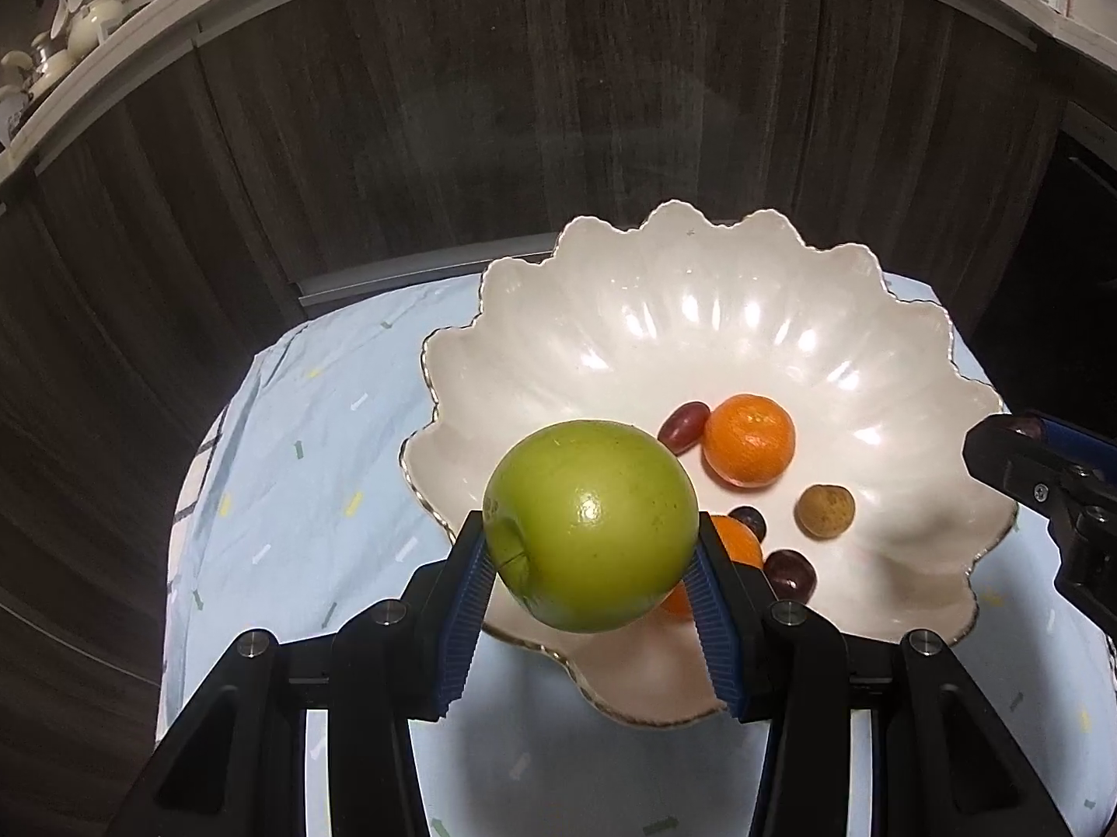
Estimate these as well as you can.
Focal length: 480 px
- From the camera's view, to catch the dark cherry at pixel (794, 580) before it topples sideways into the green apple, put the support on its right or left side? Return JSON.
- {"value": "left"}
- With the camera turning leftward, would whatever is at the centre of the current view leave the shot later or earlier than the dark cherry at pixel (794, 580)? Return JSON.
- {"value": "later"}
- Is `depth(the green apple) - depth(the dark cherry at pixel (794, 580))` negative or positive? Return JSON.
- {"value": "negative"}
